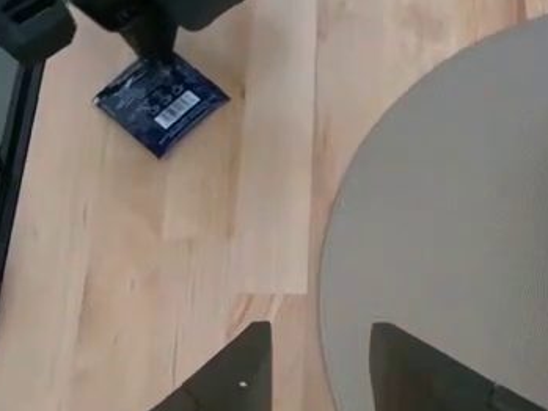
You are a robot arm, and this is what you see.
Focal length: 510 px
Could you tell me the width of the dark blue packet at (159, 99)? I'd say 61 mm.
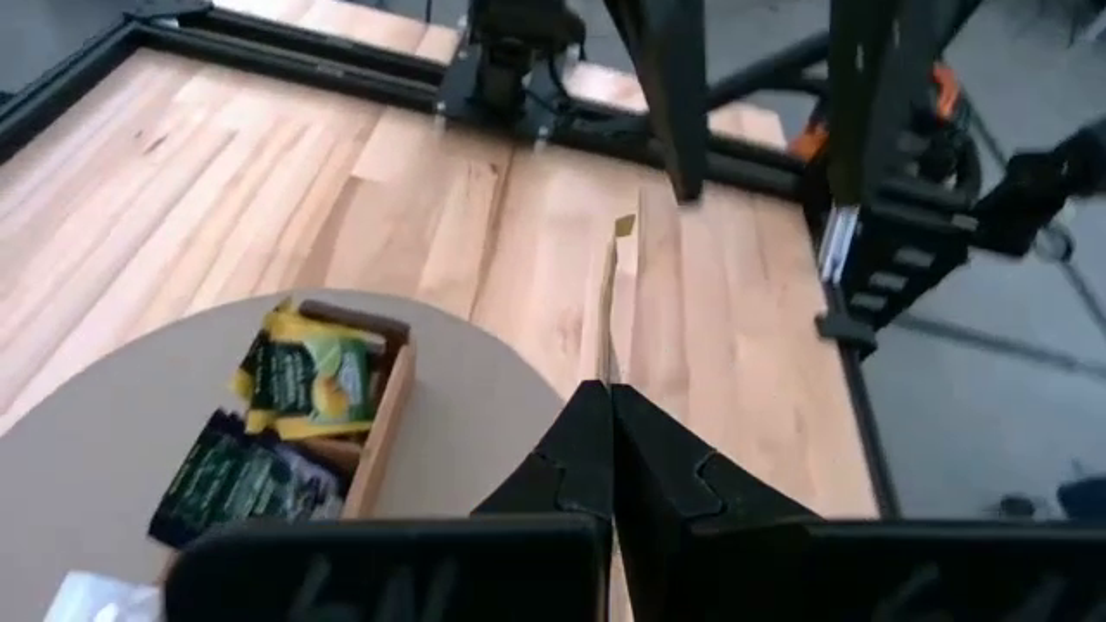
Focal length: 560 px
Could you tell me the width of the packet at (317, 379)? I'd say 77 mm.
